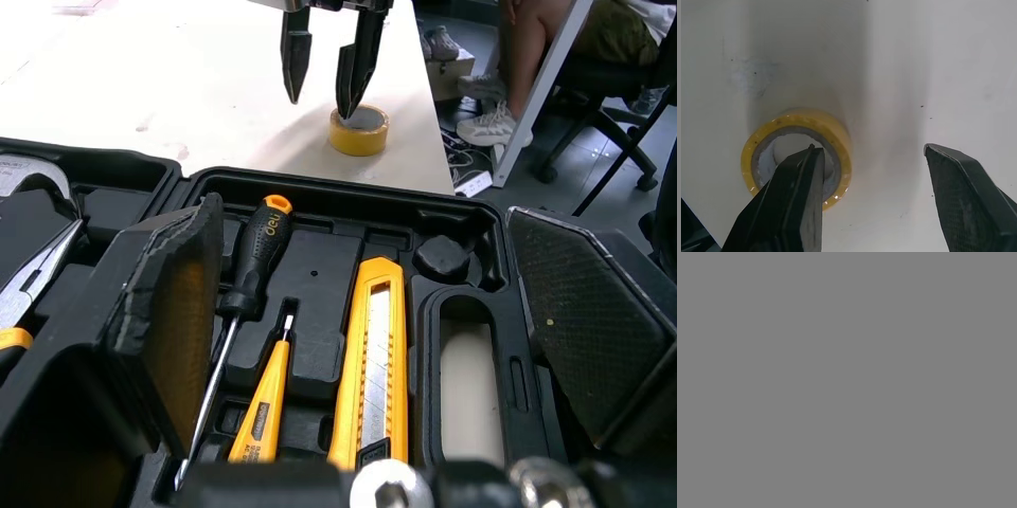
For this image, determine the depth of the yellow tape roll at (829, 130).
A) 10 cm
B) 5 cm
C) 7 cm
A
need distance the spot at (892, 185) to the yellow tape roll at (829, 130)
A) 2 cm
B) 4 cm
B
i need the depth for the spot at (814, 137)
A) 6 cm
B) 10 cm
B
Along the viewing direction, how far away is the spot at (864, 98)?
A) 16 cm
B) 26 cm
C) 40 cm
D) 10 cm
D
Report the depth value at the spot at (797, 35).
A) 20 cm
B) 42 cm
C) 10 cm
D) 5 cm
C
Let me check the distance from the spot at (837, 104) to the spot at (864, 98).
1 cm.
Determine whether the spot at (863, 177) is located at a distance greater than 7.6 cm from the camera.
A) Yes
B) No
A
Report the point-to-point distance between the spot at (814, 137) and the spot at (887, 82).
A) 7 cm
B) 12 cm
C) 4 cm
C
